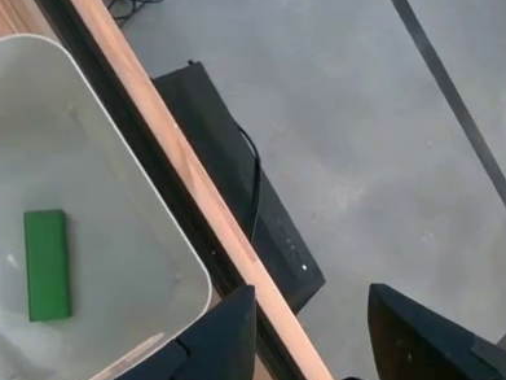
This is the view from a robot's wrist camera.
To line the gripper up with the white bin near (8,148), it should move 203mm to the left and 5mm up.
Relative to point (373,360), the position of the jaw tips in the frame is higher.
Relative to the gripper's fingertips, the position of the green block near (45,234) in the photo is higher.
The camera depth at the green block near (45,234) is 289mm.
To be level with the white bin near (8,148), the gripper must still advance 202mm.
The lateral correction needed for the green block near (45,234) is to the left.
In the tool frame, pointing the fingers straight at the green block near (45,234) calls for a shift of 171mm to the left and 49mm down.
